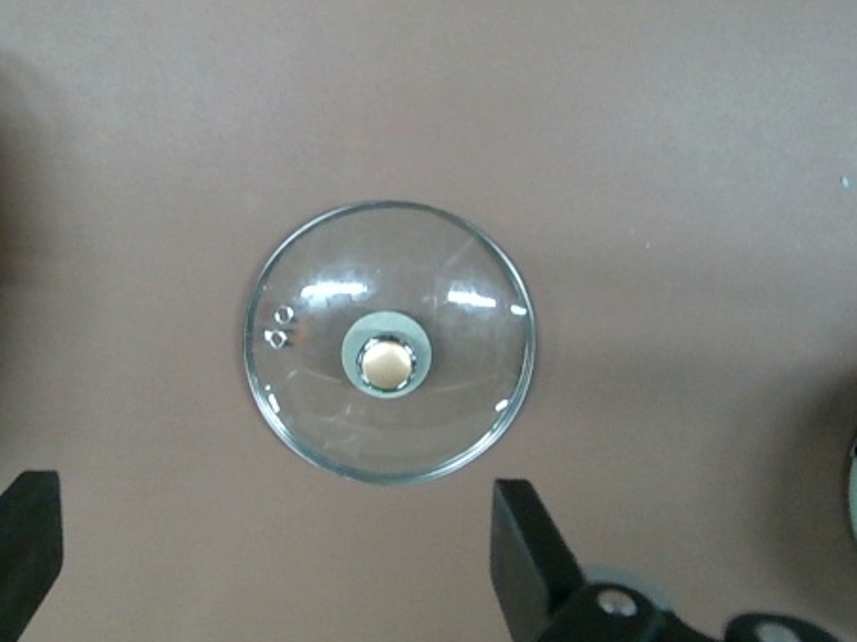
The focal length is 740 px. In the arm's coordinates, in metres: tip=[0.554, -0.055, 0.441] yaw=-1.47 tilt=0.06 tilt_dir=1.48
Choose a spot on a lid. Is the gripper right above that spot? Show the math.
Lid: pixel (390, 345)
Going straight down, the gripper lands at: (342, 274)
Gap right in the image ~ 0.036 m
Gap up in the image ~ -0.048 m
Image right, in the arm's axes = (cos(yaw), sin(yaw)) = (cos(-1.47), sin(-1.47)) = (0.101, -0.995)
Image up, in the arm's axes = (-sin(yaw), cos(yaw)) = (0.995, 0.101)
Move = gap right * image right + gap up * image up = 0.036 * (0.101, -0.995) + (-0.048) * (0.995, 0.101) = (-0.044, -0.041) m
New position = tip + move = (0.554, -0.055) + (-0.044, -0.041) = (0.510, -0.096) m
Length of the move = sqrt((-0.044)**2 + (-0.041)**2) = 0.060 m
Lined up (within 0.02 m)? 0.060 >= 0.02, so no
